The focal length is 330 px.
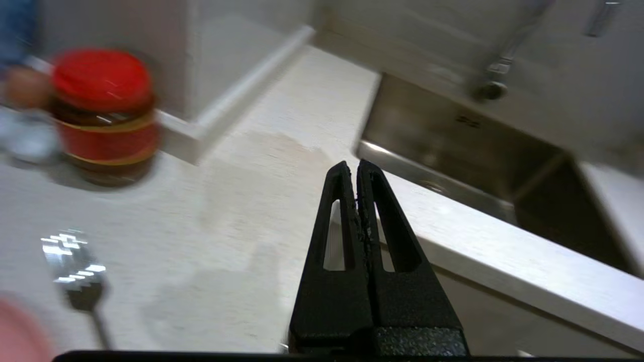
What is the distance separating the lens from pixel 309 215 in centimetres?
39.7

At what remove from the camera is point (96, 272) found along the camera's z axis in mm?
295

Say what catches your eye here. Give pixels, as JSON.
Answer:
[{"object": "fork", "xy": [75, 272]}, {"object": "red-lidded jar", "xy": [103, 113]}]
